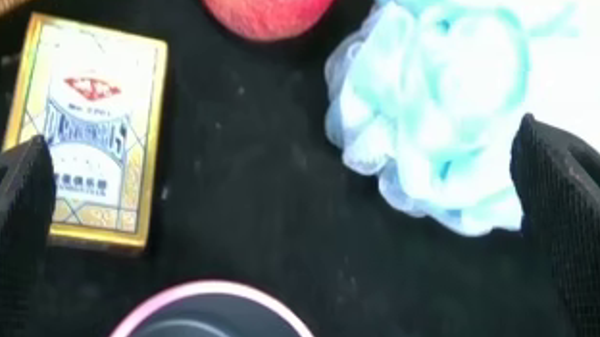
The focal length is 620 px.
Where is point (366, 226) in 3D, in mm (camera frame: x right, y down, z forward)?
(32, 29, 313)

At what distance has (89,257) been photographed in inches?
9.82

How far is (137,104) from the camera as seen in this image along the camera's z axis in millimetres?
262

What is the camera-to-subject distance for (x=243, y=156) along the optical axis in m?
0.296

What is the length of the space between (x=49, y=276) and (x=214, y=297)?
7.3 centimetres

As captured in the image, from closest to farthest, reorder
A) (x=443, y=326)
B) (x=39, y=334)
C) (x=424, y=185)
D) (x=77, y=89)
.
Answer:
(x=39, y=334) < (x=77, y=89) < (x=424, y=185) < (x=443, y=326)

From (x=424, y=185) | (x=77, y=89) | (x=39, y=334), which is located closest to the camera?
(x=39, y=334)

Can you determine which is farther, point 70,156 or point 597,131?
point 597,131

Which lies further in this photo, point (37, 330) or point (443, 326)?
point (443, 326)

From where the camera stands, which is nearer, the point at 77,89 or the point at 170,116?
the point at 77,89

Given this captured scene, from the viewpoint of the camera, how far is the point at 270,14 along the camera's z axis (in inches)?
11.36

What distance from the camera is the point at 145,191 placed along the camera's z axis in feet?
0.820

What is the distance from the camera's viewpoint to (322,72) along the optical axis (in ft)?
1.095

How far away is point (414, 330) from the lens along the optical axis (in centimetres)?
30.4

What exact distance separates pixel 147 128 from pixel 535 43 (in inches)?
6.45

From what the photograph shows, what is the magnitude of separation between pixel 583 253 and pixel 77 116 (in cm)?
20.2

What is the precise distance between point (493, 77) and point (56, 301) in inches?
7.66

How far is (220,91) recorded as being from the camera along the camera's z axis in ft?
0.994

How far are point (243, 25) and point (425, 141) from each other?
4.01 inches

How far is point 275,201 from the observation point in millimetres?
295

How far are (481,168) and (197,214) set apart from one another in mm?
124

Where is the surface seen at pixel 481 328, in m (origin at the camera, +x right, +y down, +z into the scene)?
(0.090, 0.080, 0.321)

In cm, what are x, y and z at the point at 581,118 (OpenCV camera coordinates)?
(11.3, -2.0, 26.5)
